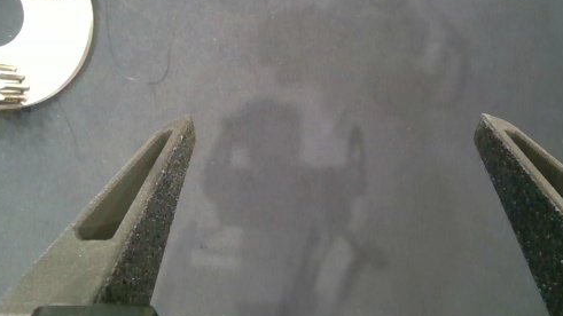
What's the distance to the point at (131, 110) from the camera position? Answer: 29.1 cm
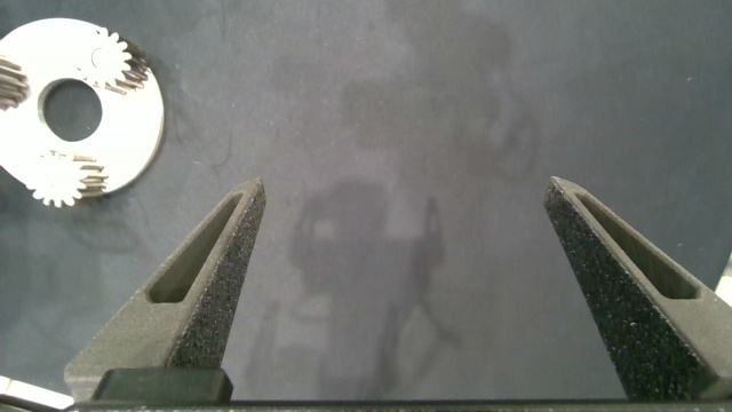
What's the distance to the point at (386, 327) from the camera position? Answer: 32.6 cm
